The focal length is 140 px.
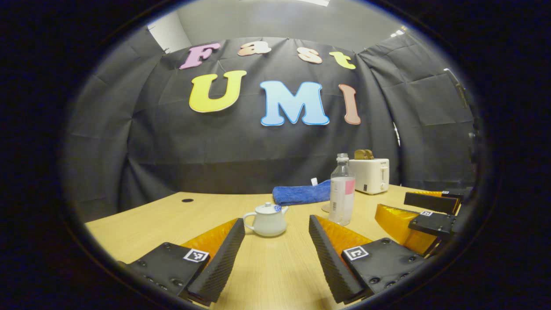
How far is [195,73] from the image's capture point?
0.685 metres

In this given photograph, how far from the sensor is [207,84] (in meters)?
0.683

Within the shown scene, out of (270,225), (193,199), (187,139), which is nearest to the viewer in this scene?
(270,225)

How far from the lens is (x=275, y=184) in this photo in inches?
26.86

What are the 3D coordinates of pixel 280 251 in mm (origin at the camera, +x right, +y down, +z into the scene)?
(11, 214, 212)

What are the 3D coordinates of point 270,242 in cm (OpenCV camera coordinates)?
(-1.1, 21.4, 24.8)

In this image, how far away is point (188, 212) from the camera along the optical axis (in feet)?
1.343

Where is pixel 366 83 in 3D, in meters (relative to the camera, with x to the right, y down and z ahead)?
(0.697, -0.629, 0.770)

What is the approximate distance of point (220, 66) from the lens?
2.309 ft

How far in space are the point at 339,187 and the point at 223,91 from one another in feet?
2.577

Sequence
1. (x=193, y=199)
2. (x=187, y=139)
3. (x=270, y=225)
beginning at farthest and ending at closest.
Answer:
1. (x=187, y=139)
2. (x=193, y=199)
3. (x=270, y=225)

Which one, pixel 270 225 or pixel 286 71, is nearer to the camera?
pixel 270 225

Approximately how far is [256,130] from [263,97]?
0.220 m

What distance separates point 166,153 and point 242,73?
0.710 m

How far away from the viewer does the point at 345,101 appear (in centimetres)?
74.4

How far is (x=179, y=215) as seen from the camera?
14.31 inches

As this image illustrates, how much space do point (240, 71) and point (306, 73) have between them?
41.6 cm

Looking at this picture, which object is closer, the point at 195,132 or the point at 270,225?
the point at 270,225

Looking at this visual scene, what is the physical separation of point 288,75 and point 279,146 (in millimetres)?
515

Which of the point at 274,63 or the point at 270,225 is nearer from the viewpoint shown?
the point at 270,225

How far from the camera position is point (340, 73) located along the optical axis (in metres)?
0.761

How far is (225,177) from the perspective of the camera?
66.7cm

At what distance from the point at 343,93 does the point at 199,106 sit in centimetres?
88.2
